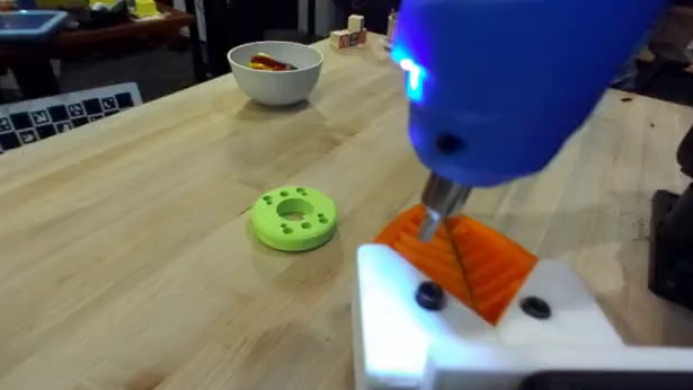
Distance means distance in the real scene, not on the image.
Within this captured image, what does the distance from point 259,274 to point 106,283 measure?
0.435ft

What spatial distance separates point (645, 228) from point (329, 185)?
1.197 ft

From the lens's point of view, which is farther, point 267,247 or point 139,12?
point 139,12

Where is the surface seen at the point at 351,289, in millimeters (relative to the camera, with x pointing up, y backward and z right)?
(-85, -370, 4)

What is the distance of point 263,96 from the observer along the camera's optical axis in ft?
2.069

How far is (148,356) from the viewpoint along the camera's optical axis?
0.303 meters

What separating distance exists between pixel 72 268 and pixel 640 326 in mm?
506

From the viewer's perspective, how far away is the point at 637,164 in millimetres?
596

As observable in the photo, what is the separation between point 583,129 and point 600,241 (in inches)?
11.77

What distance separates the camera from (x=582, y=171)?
1.863 feet

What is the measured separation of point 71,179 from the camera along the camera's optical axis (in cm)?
47.5

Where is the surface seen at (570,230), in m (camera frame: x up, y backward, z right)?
(-0.040, -0.463, 0.250)

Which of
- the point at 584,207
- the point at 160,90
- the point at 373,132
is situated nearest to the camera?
the point at 584,207

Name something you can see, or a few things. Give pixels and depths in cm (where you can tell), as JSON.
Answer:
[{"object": "white bowl", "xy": [275, 71], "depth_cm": 59.4}, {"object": "green ring", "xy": [294, 218]}]

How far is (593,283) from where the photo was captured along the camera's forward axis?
398mm

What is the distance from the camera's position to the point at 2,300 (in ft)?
1.098

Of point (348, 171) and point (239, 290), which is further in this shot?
point (348, 171)

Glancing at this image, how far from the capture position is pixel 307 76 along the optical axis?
62.4 cm
